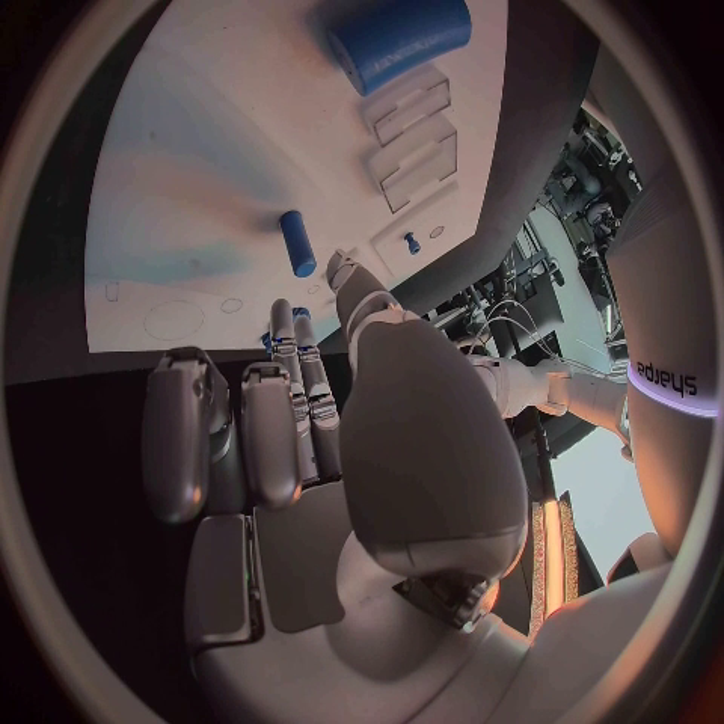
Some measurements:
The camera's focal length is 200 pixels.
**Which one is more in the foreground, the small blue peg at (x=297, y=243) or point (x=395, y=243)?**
the small blue peg at (x=297, y=243)

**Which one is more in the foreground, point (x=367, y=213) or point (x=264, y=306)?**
point (x=367, y=213)

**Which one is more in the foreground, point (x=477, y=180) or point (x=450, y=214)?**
point (x=477, y=180)

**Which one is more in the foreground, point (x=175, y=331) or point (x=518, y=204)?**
point (x=175, y=331)

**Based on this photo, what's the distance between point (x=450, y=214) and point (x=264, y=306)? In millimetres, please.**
roughly 247 millimeters

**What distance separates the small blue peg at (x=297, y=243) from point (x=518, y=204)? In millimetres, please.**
roughly 396 millimeters

